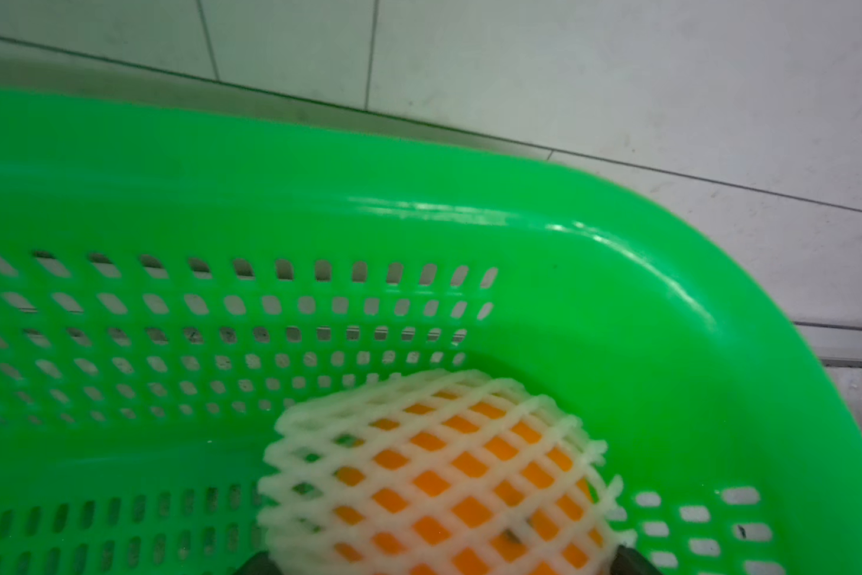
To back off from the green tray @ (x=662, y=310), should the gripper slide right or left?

left

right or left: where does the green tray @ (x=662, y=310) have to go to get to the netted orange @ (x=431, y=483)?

left

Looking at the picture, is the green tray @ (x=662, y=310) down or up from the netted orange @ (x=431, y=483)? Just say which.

up

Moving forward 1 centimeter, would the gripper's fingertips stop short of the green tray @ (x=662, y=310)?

yes

